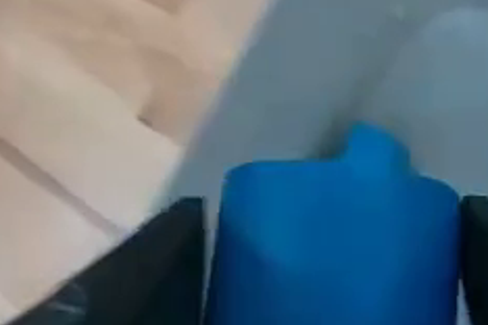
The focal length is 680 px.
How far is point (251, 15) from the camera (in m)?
0.262
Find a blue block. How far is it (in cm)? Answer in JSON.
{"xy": [334, 263], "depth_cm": 8.5}
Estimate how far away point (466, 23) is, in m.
0.226
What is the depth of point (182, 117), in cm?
26.2
